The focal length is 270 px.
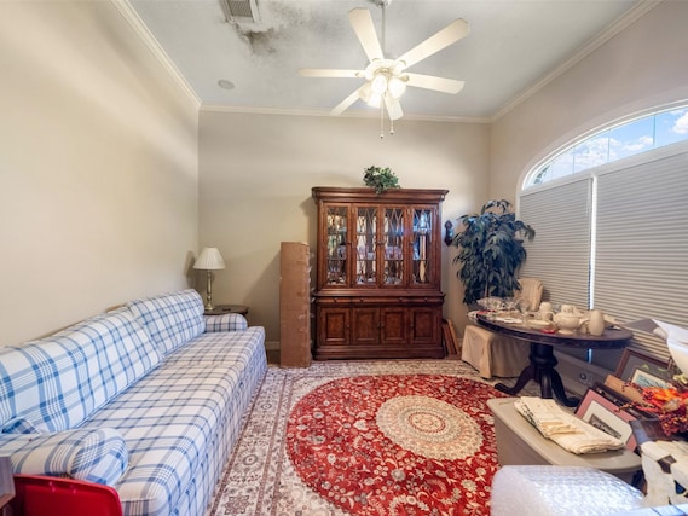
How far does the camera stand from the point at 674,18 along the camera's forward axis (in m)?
2.00

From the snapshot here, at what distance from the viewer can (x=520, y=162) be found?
339 centimetres

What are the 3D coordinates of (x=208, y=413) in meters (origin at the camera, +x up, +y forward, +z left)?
(-0.82, 1.39, 0.72)

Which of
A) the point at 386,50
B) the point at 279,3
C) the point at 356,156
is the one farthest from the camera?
the point at 356,156

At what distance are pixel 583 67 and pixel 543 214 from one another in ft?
4.43

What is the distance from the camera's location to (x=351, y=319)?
10.9ft

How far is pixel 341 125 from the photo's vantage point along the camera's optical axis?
368 cm

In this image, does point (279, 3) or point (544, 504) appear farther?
point (279, 3)

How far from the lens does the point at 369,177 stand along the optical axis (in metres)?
3.37

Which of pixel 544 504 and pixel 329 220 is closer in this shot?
pixel 544 504

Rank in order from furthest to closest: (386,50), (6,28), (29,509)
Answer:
1. (386,50)
2. (6,28)
3. (29,509)

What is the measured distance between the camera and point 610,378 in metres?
1.84

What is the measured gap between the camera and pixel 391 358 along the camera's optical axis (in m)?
3.35

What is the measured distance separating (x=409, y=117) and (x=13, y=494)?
438cm

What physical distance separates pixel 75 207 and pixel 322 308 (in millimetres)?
2380

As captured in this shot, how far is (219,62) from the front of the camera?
8.68 ft

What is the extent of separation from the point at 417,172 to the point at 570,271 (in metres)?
2.07

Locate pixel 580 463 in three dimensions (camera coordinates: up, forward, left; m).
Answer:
(-0.87, 1.21, -1.00)

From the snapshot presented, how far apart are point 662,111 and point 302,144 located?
3281mm

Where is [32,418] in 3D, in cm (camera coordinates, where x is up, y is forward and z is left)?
(-64, 102, 125)

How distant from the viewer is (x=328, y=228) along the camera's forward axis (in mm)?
3393

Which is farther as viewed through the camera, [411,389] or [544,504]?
[411,389]

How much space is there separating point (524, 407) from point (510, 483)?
57 centimetres
